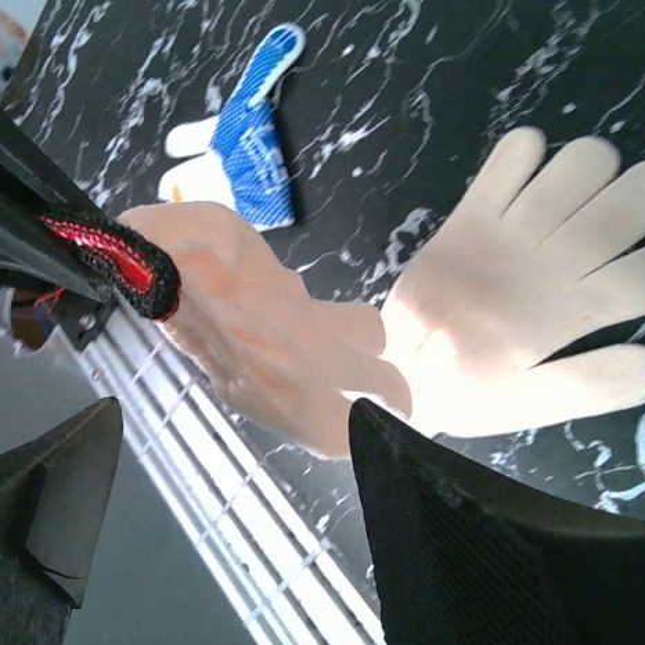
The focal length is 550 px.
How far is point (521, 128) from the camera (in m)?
0.304
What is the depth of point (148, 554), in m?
0.453
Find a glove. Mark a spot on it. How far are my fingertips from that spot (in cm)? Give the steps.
Where the fingertips would meet: pixel (235, 409), depth ≈ 14.9 cm
Glove: pixel (522, 273), depth ≈ 29.7 cm
Ahead = object depth − fingertip depth = 29.7 − 14.9 = 14.8 cm
Right of the fingertips ≈ 15.6 cm
Down from the fingertips ≈ -5.5 cm
Total distance = √(ahead² + right² + down²) = √(14.8² + 15.6² + (-5.5)²) = 22.2 cm
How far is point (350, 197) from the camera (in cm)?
37.0
